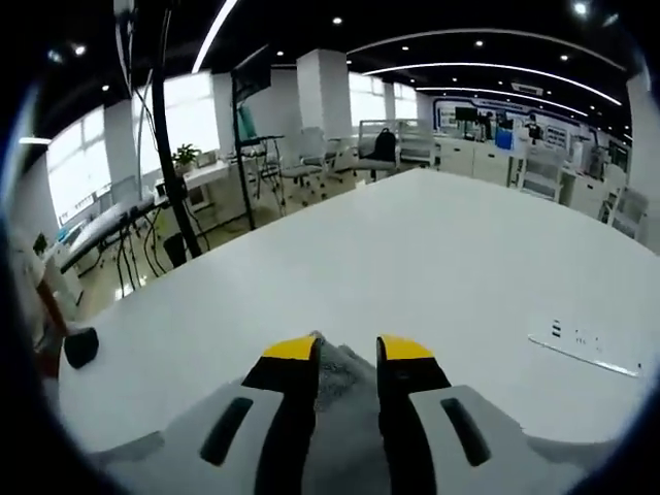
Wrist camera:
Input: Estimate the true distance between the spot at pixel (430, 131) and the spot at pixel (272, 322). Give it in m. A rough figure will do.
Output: About 2.57 meters, straight-line.
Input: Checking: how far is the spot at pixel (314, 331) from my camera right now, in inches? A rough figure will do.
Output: Maybe 7 inches.
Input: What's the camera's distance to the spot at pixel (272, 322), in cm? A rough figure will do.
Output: 21 centimeters from the camera.
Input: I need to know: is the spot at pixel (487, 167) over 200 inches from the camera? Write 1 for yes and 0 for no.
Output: 0
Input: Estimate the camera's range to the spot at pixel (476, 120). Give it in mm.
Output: Close to 3835 millimeters.
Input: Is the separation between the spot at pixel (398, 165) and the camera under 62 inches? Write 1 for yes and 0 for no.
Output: 0
